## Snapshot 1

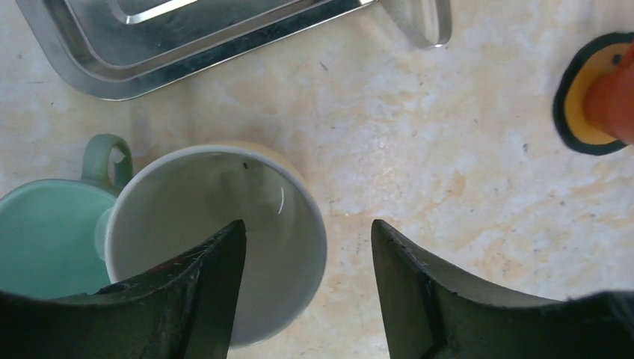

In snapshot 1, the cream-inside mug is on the left.
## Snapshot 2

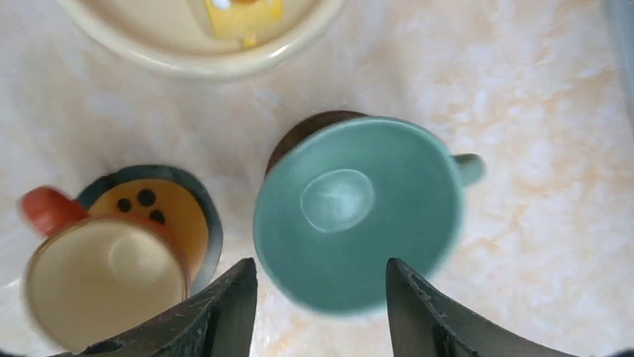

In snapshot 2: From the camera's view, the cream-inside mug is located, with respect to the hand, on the left.
